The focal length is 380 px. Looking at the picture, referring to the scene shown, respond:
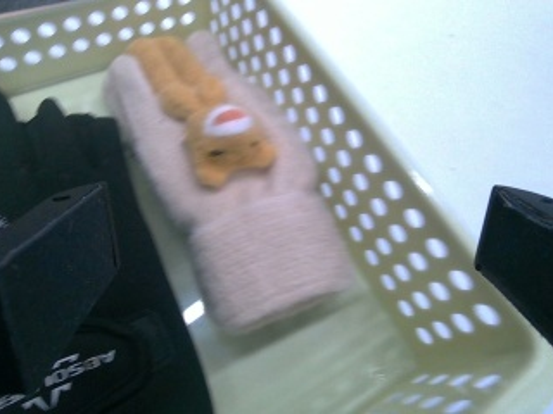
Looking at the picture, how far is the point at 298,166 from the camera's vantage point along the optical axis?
0.194 m

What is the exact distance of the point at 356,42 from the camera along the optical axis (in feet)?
1.015

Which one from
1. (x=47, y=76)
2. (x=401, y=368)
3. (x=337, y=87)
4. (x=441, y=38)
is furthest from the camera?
(x=441, y=38)

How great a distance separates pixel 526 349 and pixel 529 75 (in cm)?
27.7

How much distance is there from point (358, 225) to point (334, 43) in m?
0.178

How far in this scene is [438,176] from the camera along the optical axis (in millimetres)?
256

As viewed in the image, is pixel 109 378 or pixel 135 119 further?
pixel 135 119

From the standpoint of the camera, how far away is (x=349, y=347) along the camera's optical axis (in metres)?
0.195

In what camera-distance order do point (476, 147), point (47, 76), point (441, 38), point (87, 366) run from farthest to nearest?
point (441, 38)
point (476, 147)
point (47, 76)
point (87, 366)

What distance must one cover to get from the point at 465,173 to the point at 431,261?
0.418 ft

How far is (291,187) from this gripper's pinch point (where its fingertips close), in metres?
0.076

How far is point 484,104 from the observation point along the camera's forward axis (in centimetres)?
29.6

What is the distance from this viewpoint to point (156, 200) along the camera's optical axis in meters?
0.217

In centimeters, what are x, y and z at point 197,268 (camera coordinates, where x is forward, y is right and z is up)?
(17.4, -3.6, -2.8)

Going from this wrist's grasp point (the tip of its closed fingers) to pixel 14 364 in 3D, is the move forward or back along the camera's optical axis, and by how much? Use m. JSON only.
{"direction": "back", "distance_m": 0.052}

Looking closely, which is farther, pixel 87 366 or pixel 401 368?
pixel 401 368

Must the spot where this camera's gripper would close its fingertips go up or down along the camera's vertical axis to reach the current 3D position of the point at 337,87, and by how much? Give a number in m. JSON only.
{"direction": "up", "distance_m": 0.058}

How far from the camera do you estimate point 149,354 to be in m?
0.157

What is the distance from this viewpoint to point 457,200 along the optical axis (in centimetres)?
24.9

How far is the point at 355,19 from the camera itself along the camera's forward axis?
1.060 feet

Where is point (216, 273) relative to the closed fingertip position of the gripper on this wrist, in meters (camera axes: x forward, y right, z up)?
(0.055, -0.035, -0.028)

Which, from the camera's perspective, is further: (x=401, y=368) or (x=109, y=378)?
(x=401, y=368)

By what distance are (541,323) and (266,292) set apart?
10.7 cm

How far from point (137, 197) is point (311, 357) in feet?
0.401

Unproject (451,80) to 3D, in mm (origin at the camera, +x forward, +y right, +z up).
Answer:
(304, 142, 103)

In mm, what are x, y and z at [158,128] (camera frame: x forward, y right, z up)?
(201, -64, 42)

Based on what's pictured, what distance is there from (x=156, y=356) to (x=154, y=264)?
0.137 ft
